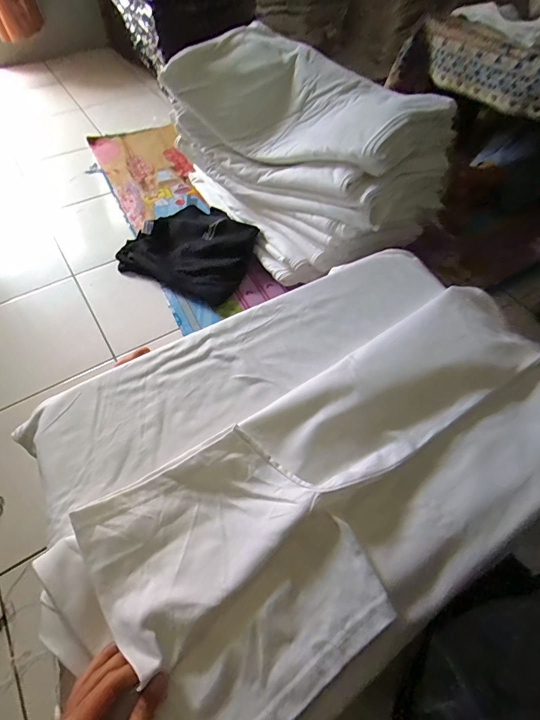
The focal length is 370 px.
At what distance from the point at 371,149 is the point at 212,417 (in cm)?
56.5

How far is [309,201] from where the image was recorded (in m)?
0.78

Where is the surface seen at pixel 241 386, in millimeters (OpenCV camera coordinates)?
(-36, 34, 474)

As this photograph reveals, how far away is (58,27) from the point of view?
63.80 inches

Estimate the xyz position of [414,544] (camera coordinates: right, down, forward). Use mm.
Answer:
(146, 187, 377)

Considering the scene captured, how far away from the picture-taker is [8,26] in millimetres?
1509

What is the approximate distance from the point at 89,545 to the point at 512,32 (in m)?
1.37

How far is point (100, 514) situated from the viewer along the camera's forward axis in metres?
0.36

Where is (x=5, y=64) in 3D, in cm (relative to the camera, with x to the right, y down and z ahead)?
(-121.0, -134.9, 169.7)

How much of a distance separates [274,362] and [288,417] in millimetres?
93

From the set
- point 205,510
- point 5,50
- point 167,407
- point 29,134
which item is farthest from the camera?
point 29,134

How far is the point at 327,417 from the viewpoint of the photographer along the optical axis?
1.407ft

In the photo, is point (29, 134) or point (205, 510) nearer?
point (205, 510)

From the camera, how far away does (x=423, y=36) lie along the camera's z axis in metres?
1.05

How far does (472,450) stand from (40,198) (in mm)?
2244

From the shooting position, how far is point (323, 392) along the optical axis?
44.6cm

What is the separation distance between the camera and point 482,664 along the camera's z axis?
1.338 ft

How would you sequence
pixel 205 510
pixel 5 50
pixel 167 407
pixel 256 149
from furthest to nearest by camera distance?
pixel 5 50
pixel 256 149
pixel 167 407
pixel 205 510

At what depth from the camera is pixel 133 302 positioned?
90.7 centimetres

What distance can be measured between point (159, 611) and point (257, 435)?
7.27 inches

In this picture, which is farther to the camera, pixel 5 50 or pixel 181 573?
pixel 5 50

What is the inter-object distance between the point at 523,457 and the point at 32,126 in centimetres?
236.5

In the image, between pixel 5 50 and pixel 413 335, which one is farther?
pixel 5 50
